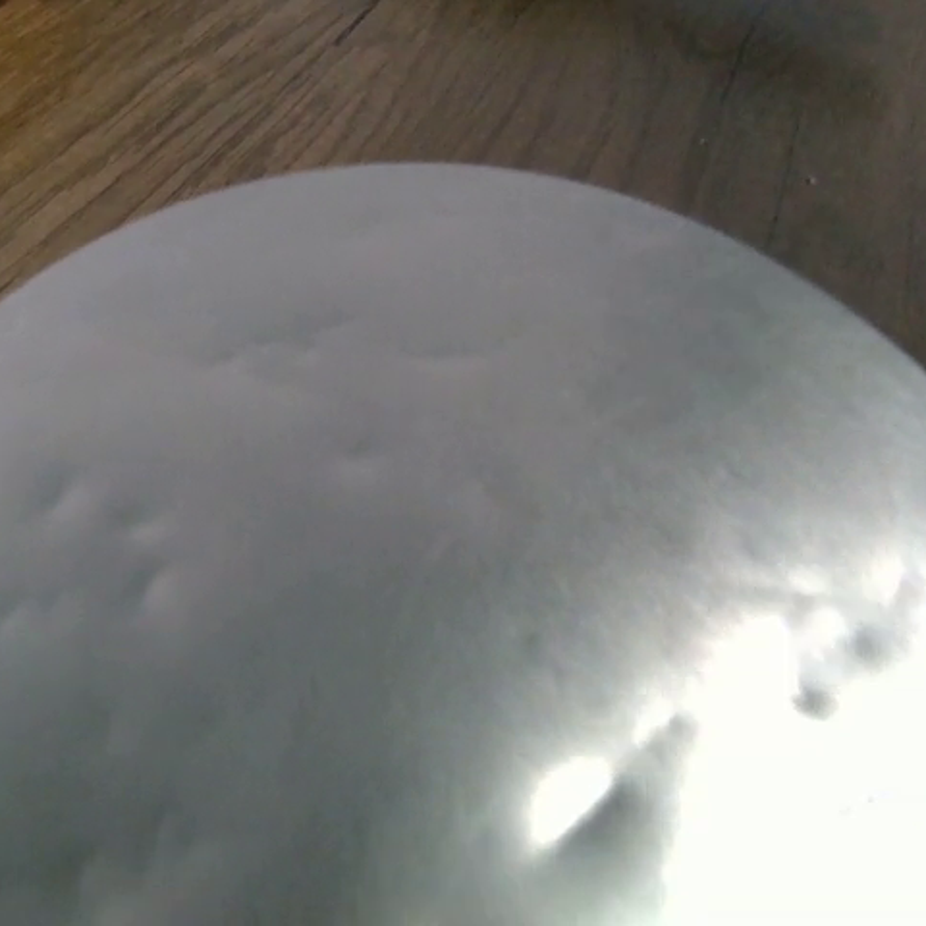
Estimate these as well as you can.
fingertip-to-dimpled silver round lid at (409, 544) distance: 55 millimeters
